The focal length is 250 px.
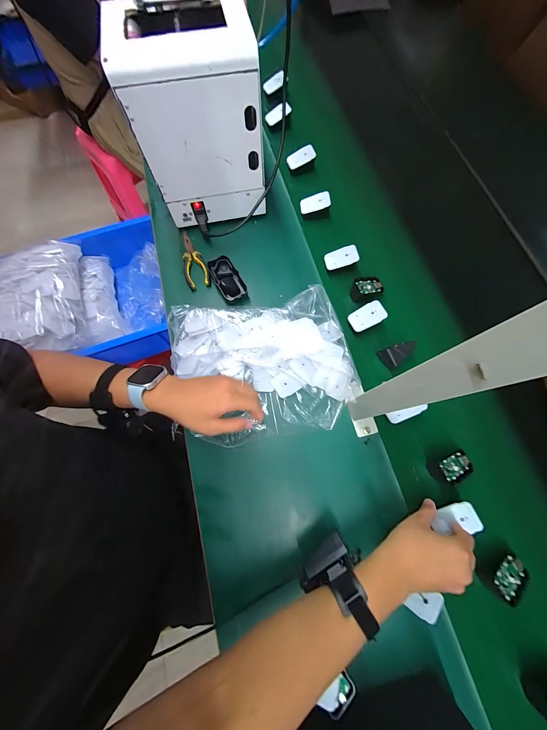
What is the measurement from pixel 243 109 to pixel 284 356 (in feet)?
1.34

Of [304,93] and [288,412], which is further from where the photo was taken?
[304,93]

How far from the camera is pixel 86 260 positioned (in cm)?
76.8

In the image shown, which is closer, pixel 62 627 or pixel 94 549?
pixel 62 627

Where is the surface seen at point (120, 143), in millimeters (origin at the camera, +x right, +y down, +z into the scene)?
(-606, -877, 973)

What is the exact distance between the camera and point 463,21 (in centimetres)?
105.7

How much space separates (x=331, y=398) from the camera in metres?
0.47

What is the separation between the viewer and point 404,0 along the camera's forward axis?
2.828 feet

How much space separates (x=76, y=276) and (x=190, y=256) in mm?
380

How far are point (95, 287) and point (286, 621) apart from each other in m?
0.89

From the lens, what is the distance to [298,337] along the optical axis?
479 mm

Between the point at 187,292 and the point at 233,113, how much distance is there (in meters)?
0.31

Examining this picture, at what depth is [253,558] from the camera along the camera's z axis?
1.274 ft

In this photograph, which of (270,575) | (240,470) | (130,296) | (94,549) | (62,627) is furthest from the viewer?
(130,296)

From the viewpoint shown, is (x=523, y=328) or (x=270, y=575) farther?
(x=270, y=575)

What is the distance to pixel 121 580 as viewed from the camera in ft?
1.05

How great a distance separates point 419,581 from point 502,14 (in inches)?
74.23

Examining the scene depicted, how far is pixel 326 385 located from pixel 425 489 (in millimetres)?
249

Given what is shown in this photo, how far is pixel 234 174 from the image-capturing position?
1.604 feet

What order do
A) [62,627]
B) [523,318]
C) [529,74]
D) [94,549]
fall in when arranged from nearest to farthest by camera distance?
[523,318]
[62,627]
[94,549]
[529,74]

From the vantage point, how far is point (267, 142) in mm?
691

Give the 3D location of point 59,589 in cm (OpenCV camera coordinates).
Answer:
(-24.8, 26.0, 28.5)

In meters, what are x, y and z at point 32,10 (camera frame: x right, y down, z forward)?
(-0.640, -0.942, 0.654)
